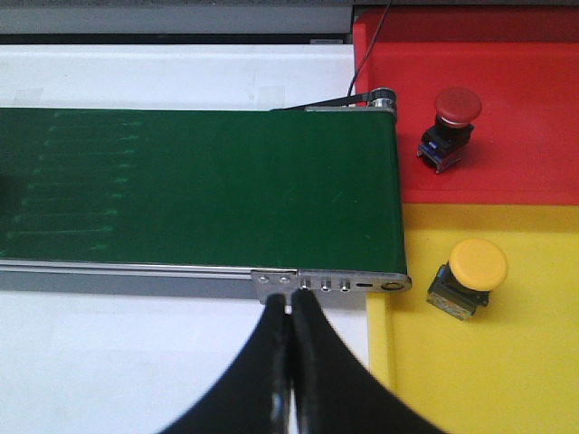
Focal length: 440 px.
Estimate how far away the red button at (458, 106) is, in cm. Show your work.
True size ≈ 3.5 cm
Edge pixels: (442, 90), (471, 119)
Size in the image = √((471 − 442)² + (119 − 90)²) = 41 px
Distance = focal length × true size / size in the image = 440 × 3.5 / 41 = 37.6 cm
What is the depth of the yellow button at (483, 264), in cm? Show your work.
True size ≈ 3.7 cm
Edge pixels: (449, 264), (507, 264)
Size in the image = 507 − 449 = 58 px
Distance = focal length × true size / size in the image = 440 × 3.7 / 58 = 28.1 cm
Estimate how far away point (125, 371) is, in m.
0.357
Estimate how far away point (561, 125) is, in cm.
45.2
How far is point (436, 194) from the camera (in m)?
0.385
